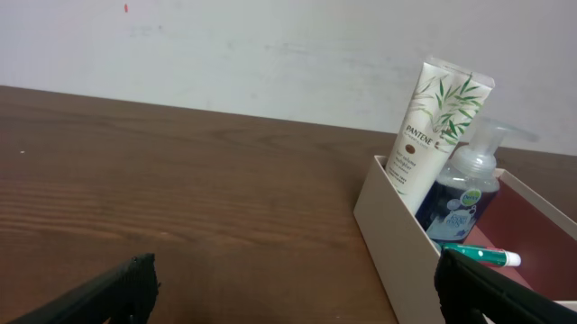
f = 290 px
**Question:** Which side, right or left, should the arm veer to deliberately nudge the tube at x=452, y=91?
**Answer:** right

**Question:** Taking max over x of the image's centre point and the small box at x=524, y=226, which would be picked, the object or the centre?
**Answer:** the object

